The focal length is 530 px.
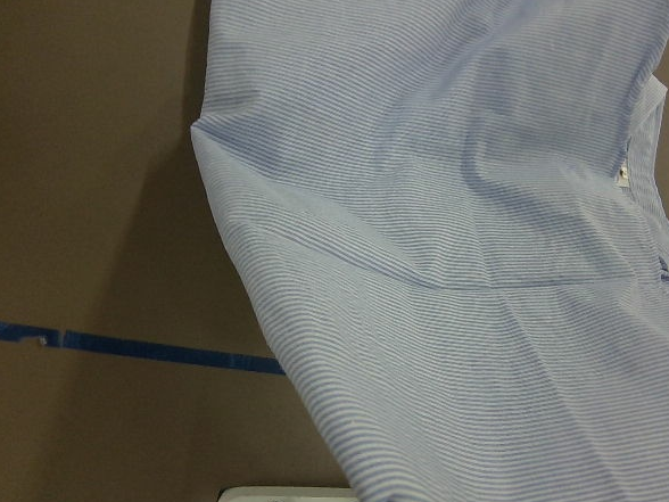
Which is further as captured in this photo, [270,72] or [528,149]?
[528,149]

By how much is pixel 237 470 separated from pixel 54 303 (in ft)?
0.492

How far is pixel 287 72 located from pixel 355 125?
5.0 cm

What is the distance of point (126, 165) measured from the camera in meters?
0.306

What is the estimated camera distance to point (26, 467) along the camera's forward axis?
0.295 meters

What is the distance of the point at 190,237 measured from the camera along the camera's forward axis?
31.7cm

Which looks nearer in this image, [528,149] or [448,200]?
[448,200]

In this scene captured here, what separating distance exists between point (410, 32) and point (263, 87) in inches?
4.14

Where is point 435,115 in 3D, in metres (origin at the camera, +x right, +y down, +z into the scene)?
(0.065, -0.087, 0.341)

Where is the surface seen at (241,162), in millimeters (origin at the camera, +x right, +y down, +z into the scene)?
(-52, -49, 296)

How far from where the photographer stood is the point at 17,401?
29.2cm

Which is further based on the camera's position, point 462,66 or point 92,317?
point 462,66

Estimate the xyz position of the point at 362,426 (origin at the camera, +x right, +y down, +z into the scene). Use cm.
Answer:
(0.9, 5.8, 17.6)

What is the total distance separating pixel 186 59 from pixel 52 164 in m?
0.095

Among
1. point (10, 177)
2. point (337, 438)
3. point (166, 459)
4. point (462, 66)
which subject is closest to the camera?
point (337, 438)

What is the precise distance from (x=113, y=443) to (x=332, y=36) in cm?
27.2

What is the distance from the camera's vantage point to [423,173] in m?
0.336

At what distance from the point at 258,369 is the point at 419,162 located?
167 mm

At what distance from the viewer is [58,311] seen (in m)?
0.298

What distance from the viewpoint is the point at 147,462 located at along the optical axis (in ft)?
1.037

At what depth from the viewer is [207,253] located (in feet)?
1.051

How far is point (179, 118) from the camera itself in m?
0.311

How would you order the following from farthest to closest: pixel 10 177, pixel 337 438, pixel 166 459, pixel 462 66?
pixel 462 66
pixel 166 459
pixel 10 177
pixel 337 438
